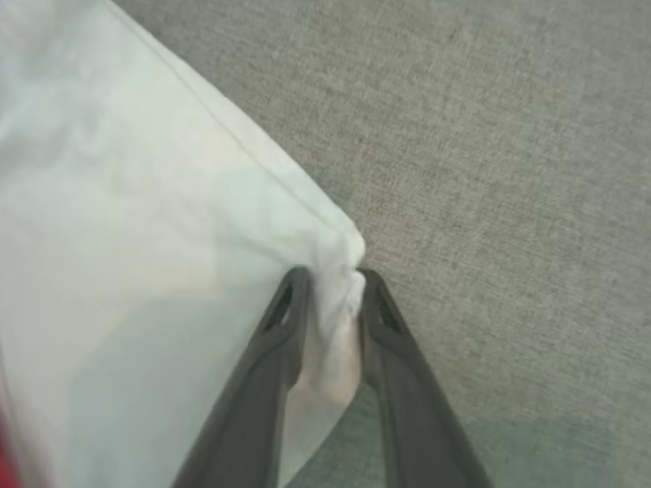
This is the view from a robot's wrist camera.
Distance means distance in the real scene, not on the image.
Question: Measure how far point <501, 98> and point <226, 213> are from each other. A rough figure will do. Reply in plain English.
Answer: Approximately 0.08 m.

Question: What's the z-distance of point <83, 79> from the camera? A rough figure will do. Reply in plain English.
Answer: 0.09 m.

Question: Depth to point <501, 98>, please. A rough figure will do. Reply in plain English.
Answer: Somewhere near 0.10 m.

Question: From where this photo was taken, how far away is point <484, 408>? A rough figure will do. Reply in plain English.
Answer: I'd estimate 0.10 m.

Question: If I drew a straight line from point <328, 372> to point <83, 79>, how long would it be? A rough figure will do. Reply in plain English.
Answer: Estimated: 0.10 m.

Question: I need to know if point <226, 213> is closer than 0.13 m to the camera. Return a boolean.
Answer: True

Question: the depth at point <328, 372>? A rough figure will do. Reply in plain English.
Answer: Around 0.09 m.

